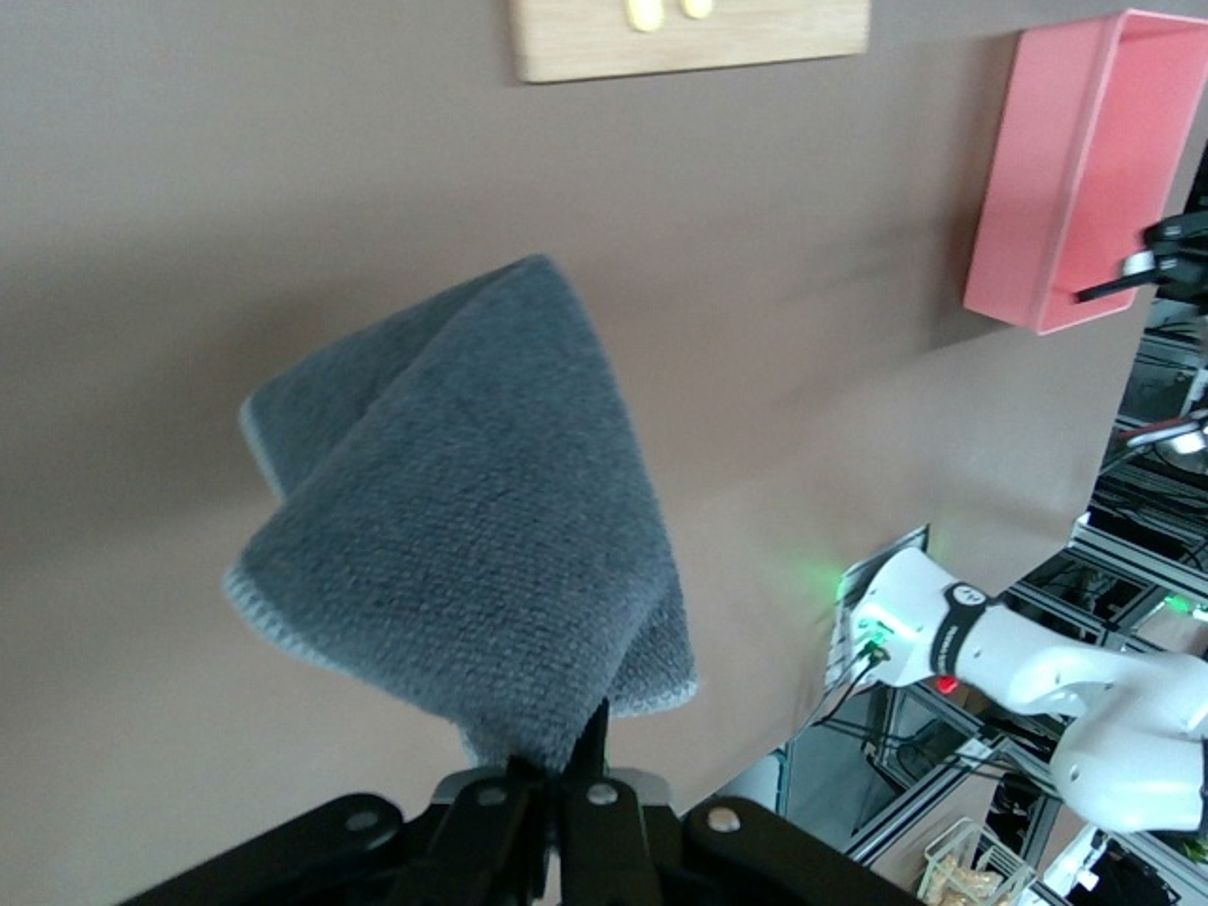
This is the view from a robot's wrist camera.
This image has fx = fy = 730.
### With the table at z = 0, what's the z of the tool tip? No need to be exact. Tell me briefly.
The tool tip's height over the table is 15 in.

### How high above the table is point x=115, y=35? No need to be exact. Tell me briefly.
Point x=115, y=35 is 0 in above the table.

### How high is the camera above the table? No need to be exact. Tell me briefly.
The lens's height over the table is 19 in.

